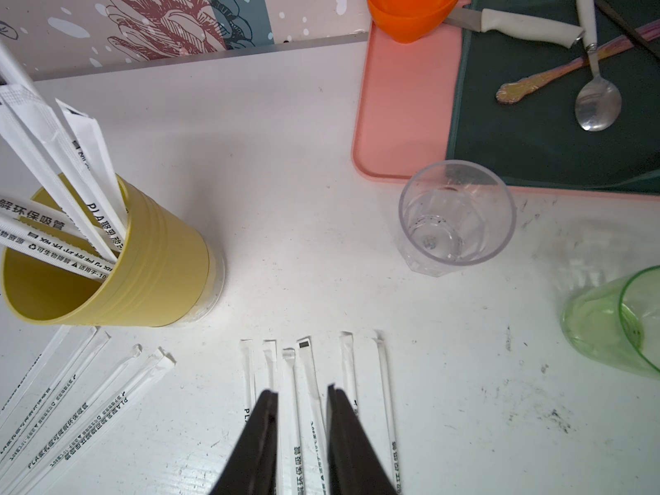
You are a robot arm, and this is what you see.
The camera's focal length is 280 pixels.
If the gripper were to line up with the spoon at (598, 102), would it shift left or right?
Easy: right.
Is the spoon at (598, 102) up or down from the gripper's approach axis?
Shift up.
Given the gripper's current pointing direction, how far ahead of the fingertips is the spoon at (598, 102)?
0.264 m in the pointing direction.
